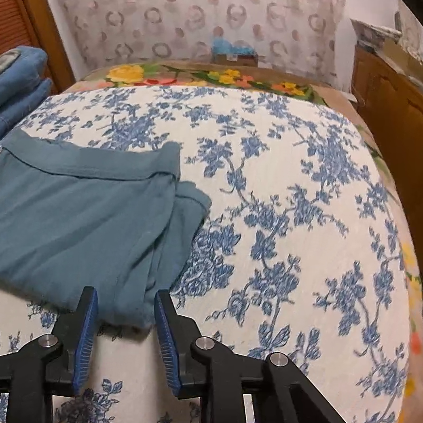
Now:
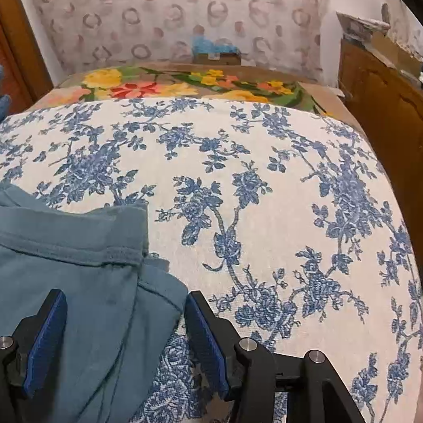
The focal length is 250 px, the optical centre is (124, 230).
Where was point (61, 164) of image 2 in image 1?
[107, 129]
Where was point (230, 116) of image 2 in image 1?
[240, 101]
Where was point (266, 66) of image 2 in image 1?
[282, 69]
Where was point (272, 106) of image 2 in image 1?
[275, 96]
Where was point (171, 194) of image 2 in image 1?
[195, 148]
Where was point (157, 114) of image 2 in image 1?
[183, 97]
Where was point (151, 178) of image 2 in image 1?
[180, 138]
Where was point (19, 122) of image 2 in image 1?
[61, 101]
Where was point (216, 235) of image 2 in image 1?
[228, 172]
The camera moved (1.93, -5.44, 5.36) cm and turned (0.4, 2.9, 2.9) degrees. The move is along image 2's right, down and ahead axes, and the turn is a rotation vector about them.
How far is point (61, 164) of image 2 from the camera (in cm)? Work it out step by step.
In image 1: (107, 129)
Lens distortion: too large to triangulate
Depth by eye ≈ 22.7 cm
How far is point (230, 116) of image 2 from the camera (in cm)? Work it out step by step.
In image 1: (240, 101)
Lens distortion: too large to triangulate
Depth by eye ≈ 22.0 cm
